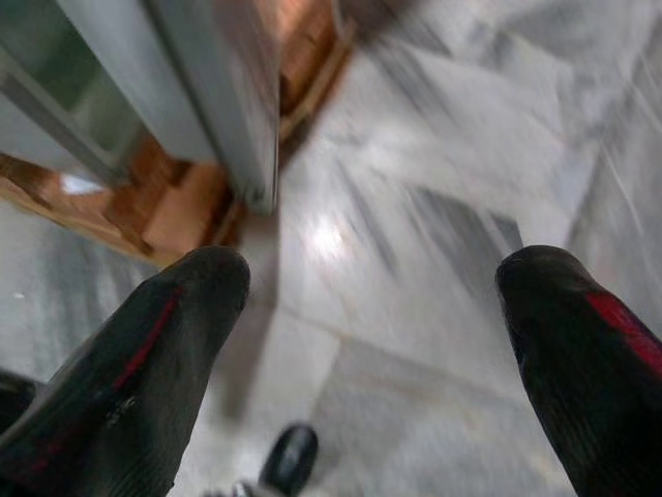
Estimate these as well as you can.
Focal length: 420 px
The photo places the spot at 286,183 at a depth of 80 cm.
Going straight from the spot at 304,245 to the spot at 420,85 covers 43 cm.
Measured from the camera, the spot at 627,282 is 76 cm away.
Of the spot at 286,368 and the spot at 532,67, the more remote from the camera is the spot at 532,67.
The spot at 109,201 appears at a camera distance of 57 cm.
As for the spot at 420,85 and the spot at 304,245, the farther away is the spot at 420,85.
